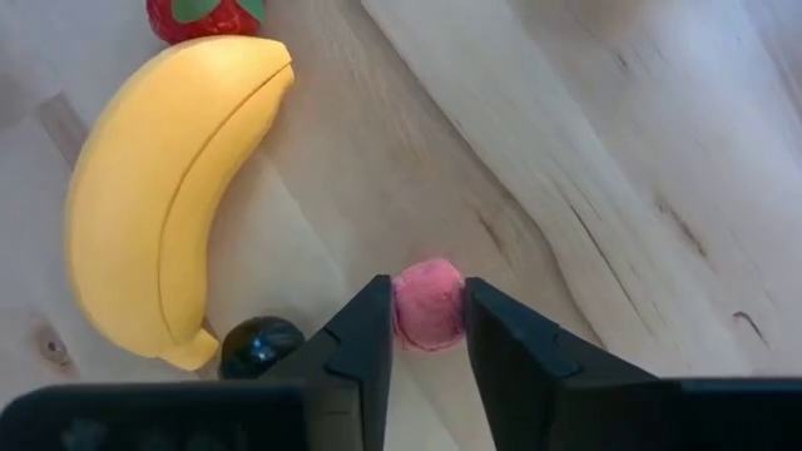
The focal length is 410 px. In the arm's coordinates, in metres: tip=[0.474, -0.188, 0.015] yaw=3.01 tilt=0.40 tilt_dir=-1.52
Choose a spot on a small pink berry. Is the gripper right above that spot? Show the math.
Small pink berry: pixel (427, 305)
Where the gripper would land: (439, 292)
Gap right in the picture ≈ -0.003 m
Gap up in the picture ≈ -0.003 m
Picture right, in the arm's axes = (cos(yaw), sin(yaw)) = (cos(3.01), sin(3.01)) = (-0.991, 0.131)
Picture up, in the arm's axes = (-sin(yaw), cos(yaw)) = (-0.131, -0.991)
Move = gap right × picture right + gap up × picture up = -0.003 × (-0.991, 0.131) + (-0.003) × (-0.131, -0.991) = (0.003, 0.003) m
Target = tip + move = (0.474, -0.188) + (0.003, 0.003) = (0.477, -0.185) m
Length of the move = √(0.003² + 0.003²) = 0.004 m
Lined up (within 0.02 m)? 0.004 < 0.02, so yes
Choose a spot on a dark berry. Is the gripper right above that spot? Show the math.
Dark berry: pixel (257, 347)
Where the gripper would land: (439, 292)
Gap right in the picture ≈ -0.048 m
Gap up in the picture ≈ -0.014 m
Picture right, in the arm's axes = (cos(yaw), sin(yaw)) = (cos(3.01), sin(3.01)) = (-0.991, 0.131)
Picture up, in the arm's axes = (-sin(yaw), cos(yaw)) = (-0.131, -0.991)
Move = gap right × picture right + gap up × picture up = -0.048 × (-0.991, 0.131) + (-0.014) × (-0.131, -0.991) = (0.049, 0.008) m
Target = tip + move = (0.474, -0.188) + (0.049, 0.008) = (0.523, -0.180) m
Length of the move = √(0.049² + 0.008²) = 0.050 m
Lined up (within 0.02 m)? 0.050 ≥ 0.02, so no
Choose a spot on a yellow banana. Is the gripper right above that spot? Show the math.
Yellow banana: pixel (164, 199)
Where the gripper would land: (439, 292)
Gap right in the picture ≈ -0.067 m
Gap up in the picture ≈ 0.023 m
Picture right, in the arm's axes = (cos(yaw), sin(yaw)) = (cos(3.01), sin(3.01)) = (-0.991, 0.131)
Picture up, in the arm's axes = (-sin(yaw), cos(yaw)) = (-0.131, -0.991)
Move = gap right × picture right + gap up × picture up = -0.067 × (-0.991, 0.131) + 0.023 × (-0.131, -0.991) = (0.063, -0.032) m
Target = tip + move = (0.474, -0.188) + (0.063, -0.032) = (0.537, -0.220) m
Length of the move = √(0.063² + (-0.032)²) = 0.071 m
Lined up (within 0.02 m)? 0.071 ≥ 0.02, so no
